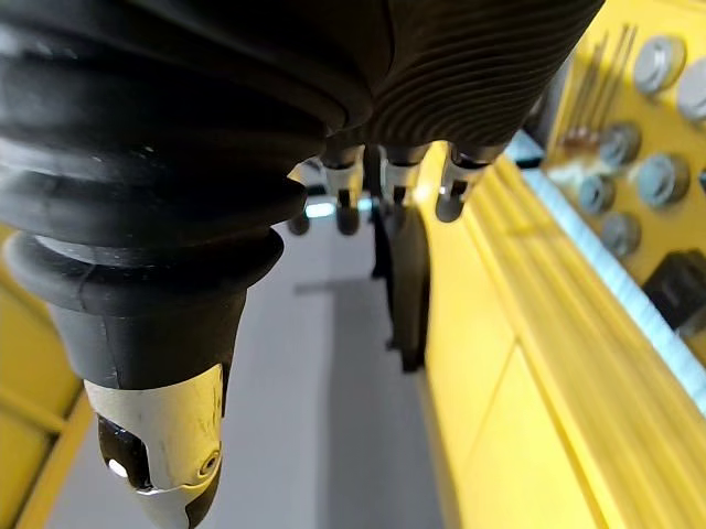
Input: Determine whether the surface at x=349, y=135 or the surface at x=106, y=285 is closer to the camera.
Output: The surface at x=106, y=285
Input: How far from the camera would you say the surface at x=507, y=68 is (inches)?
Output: 2.9 in
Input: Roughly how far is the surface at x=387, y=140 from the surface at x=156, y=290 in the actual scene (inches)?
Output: 2.9 in
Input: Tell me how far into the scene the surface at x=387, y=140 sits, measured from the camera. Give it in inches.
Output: 3.8 in
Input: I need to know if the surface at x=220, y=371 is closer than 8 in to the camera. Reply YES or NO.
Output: YES
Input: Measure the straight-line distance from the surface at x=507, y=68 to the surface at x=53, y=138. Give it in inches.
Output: 3.4 in
